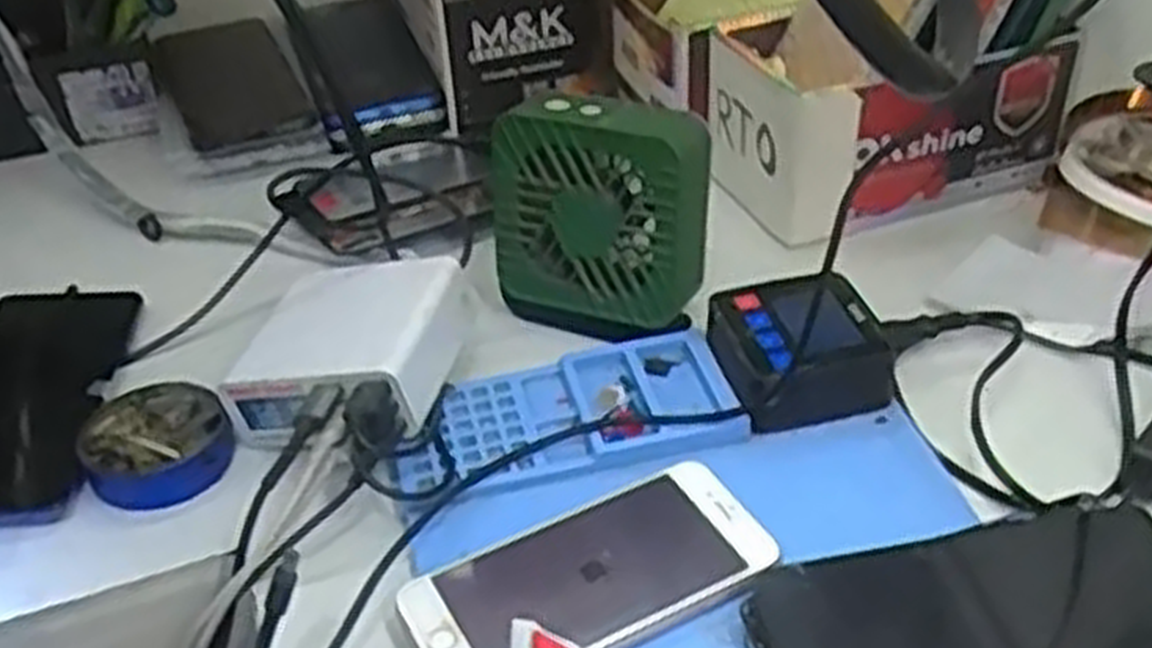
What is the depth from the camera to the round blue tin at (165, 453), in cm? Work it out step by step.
Edges: (76, 445), (236, 445)
Actual span across the view: about 6.9 cm
Span in the image = 236 - 76 = 160 px
Focal length: about 1190 px
Distance from the camera = focal length * actual span / span in the image = 1190 * 6.9 / 160 = 51.3 cm
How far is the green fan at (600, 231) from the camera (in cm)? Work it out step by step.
Edges: (601, 98), (603, 338)
Actual span across the view: about 11.2 cm
Span in the image = sqrt((603 - 601)^2 + (338 - 98)^2) = 240 px
Distance from the camera = focal length * actual span / span in the image = 1190 * 11.2 / 240 = 55.5 cm
